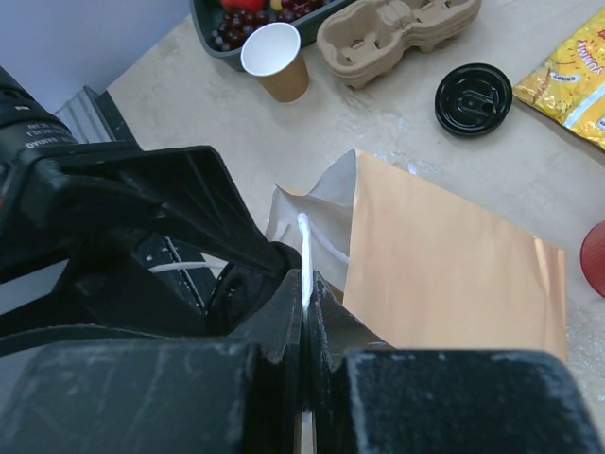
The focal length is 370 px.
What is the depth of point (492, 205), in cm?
45.2
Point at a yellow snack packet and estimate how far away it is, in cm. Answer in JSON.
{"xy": [565, 89], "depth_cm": 43.7}
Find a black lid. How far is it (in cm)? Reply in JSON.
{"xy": [474, 98], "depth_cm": 47.2}
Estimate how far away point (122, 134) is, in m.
0.702
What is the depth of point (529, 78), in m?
0.455
